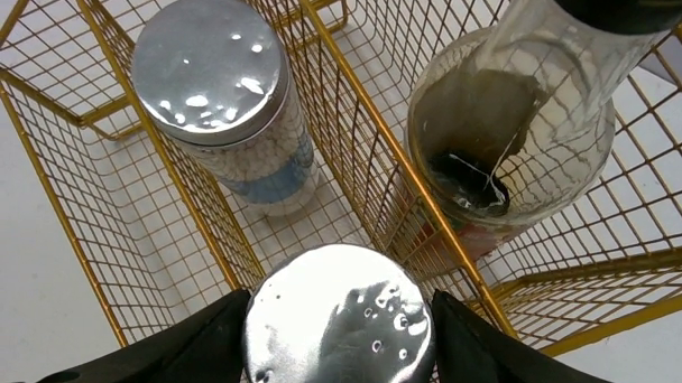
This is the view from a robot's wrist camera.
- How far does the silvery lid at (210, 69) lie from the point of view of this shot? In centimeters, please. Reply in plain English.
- Looking through the camera, the silvery lid at (210, 69) is about 16.3 cm away.
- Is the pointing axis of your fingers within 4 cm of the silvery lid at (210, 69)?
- no
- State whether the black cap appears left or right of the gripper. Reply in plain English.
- For alignment with the black cap, the direction of travel is right.
